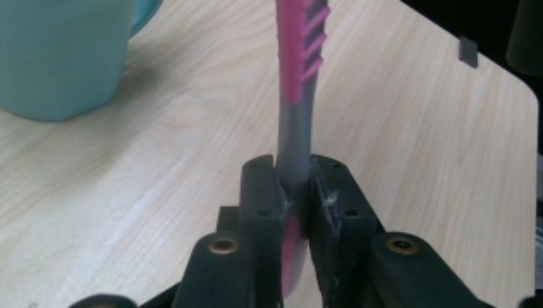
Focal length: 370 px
Prompt: which one is more distant the grey-pink shaft at (292, 155) or the mug at (42, 30)
Response: the mug

Prompt: The spot at (339, 45) is less than 260mm from camera, true? Return a boolean.
Response: false

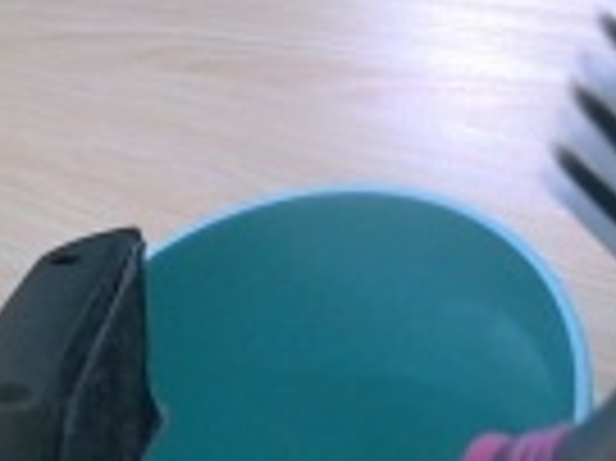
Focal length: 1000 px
Prompt: which one is more distant the spot at (381, 385) or the spot at (527, 70)
Response: the spot at (527, 70)

Prompt: The spot at (248, 79) is less than 900mm from camera, true? Return a boolean.
Response: true

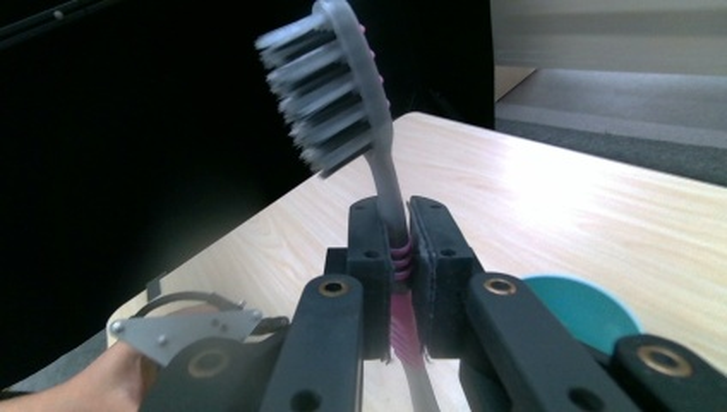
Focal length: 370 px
Prompt: which one is more distant the spot at (396, 18) or the spot at (96, 227)
Response: the spot at (396, 18)

Prompt: The spot at (427, 79) is less than 3000mm from camera, true? Return a boolean.
Response: true

